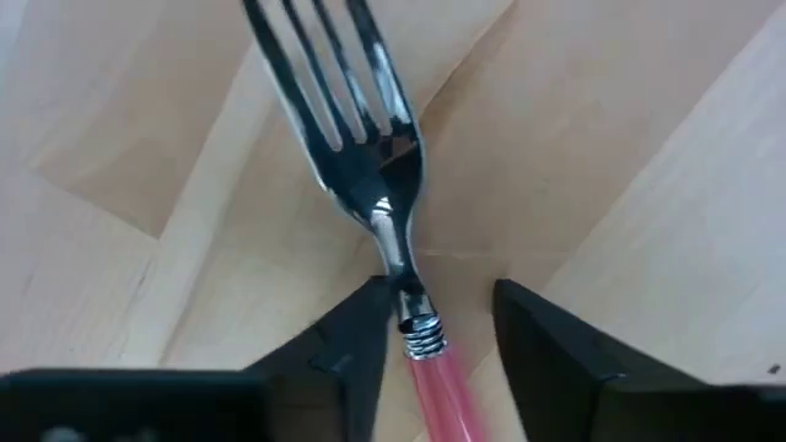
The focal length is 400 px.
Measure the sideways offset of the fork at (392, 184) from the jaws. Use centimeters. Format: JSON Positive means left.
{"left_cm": 1.1}
